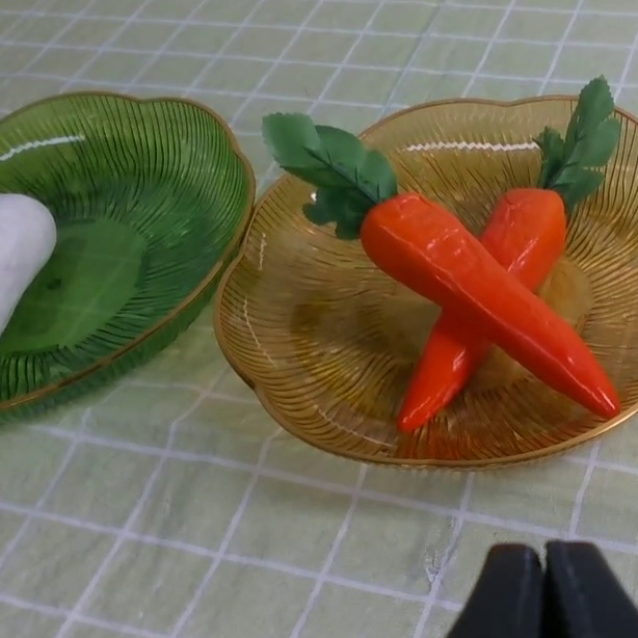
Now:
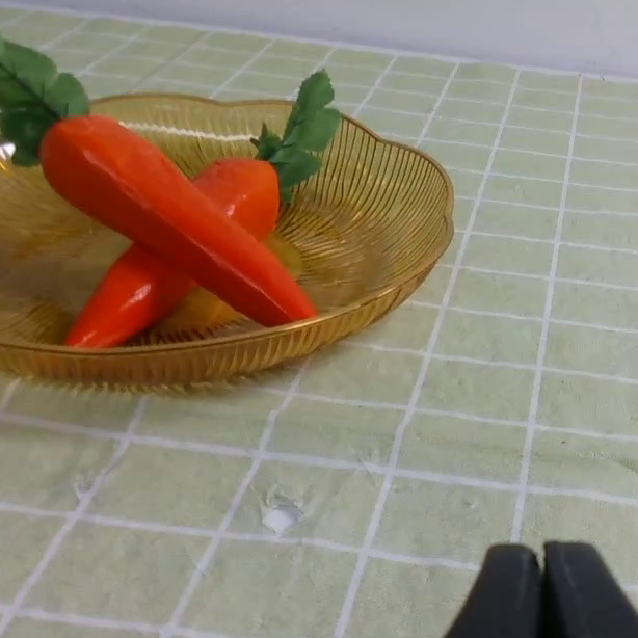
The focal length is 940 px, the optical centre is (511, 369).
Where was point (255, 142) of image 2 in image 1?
[539, 152]
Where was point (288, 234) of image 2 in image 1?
[574, 251]
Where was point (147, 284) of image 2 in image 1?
[460, 351]
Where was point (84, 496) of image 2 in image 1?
[434, 579]
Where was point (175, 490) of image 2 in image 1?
hidden
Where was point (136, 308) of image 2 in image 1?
[455, 376]
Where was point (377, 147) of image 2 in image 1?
out of view
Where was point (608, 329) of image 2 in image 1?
out of view
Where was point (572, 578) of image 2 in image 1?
on the gripper
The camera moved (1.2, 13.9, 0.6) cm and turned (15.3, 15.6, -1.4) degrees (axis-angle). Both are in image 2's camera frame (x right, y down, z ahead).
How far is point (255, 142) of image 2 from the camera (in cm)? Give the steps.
Match in image 1: (539, 152)
Lens distortion: small
With the camera's turn undone = (539, 152) rotated by (-15.3, -15.6, 1.4) degrees = (282, 403)
Parallax in y = 403 - 142 = 261 px
Pixels from centre = 403 - 369 = 34 px
Depth = (focal length * move down - pixels from centre * move ahead) / parallax = (940 * 13.9 - 34 * 0.6) / 261 = (13066 - 20.4) / 261 = 13045.6 / 261 = 50.0 cm
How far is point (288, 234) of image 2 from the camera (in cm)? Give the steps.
Match in image 1: (574, 251)
Lens distortion: small
With the camera's turn undone = (574, 251) rotated by (-15.3, -15.6, 1.4) degrees = (313, 504)
Parallax in y = 504 - 234 = 270 px
Pixels from centre = 504 - 369 = 135 px
Depth = (focal length * move down - pixels from centre * move ahead) / parallax = (940 * 13.9 - 135 * 0.6) / 270 = (13066 - 81) / 270 = 12985 / 270 = 48.1 cm
